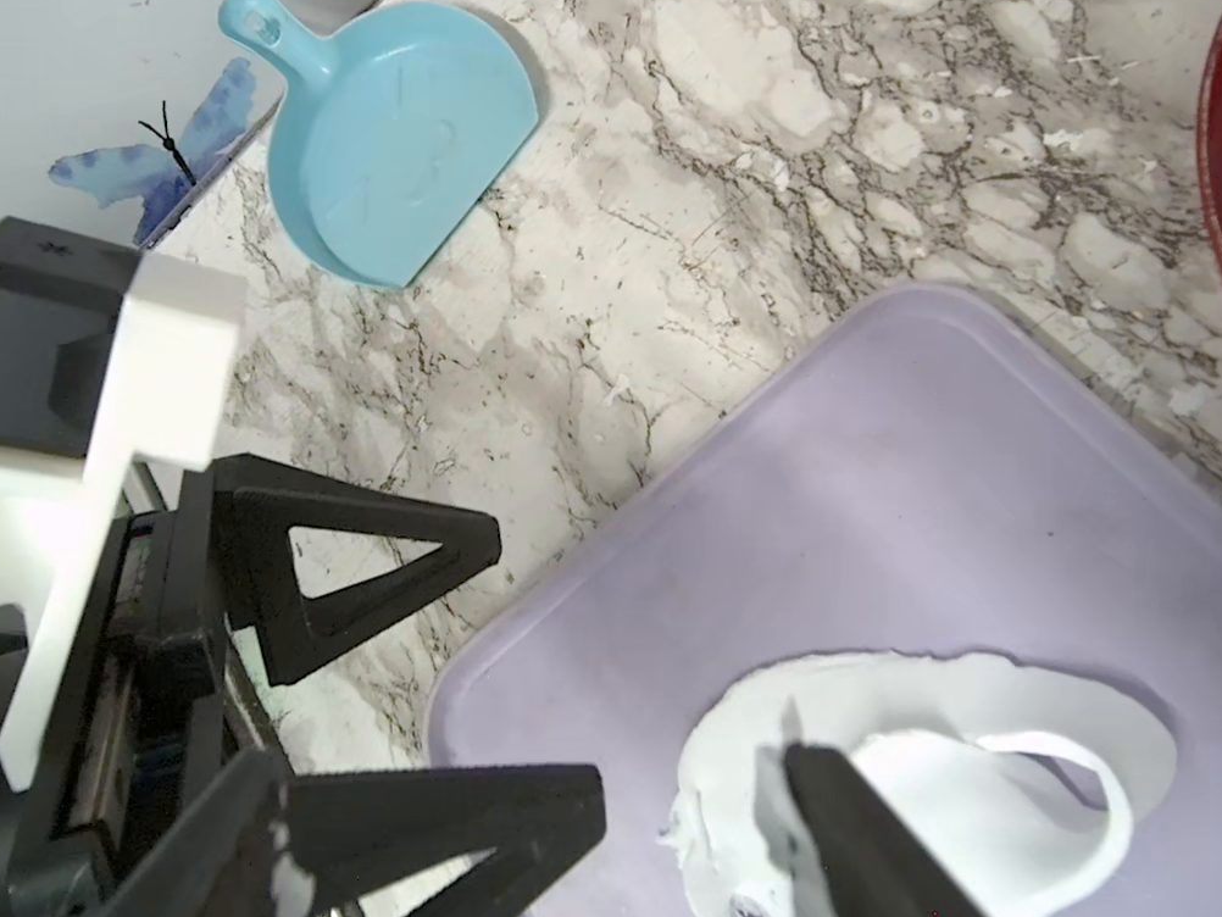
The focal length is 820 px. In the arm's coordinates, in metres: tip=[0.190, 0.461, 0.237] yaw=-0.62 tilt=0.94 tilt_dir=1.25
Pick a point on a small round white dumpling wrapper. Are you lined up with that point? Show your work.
Small round white dumpling wrapper: at (942, 727)
Spot straight below the gripper: (758, 757)
Offset right in the image ≈ 0.059 m
Offset up in the image ≈ 0.009 m
Image right, in the arm's axes = (cos(yaw), sin(yaw)) = (cos(-0.62), sin(-0.62)) = (0.814, -0.581)
Image up, in the arm's axes = (-sin(yaw), cos(yaw)) = (0.581, 0.814)
Move = offset right × image right + offset up × image up = 0.059 × (0.814, -0.581) + 0.009 × (0.581, 0.814) = (0.053, -0.027) m
Target = tip + move = (0.190, 0.461) + (0.053, -0.027) = (0.243, 0.434) m
Length of the move = √(0.053² + (-0.027)²) = 0.059 m
Lined up (within 0.02 m)? 0.059 ≥ 0.02, so no
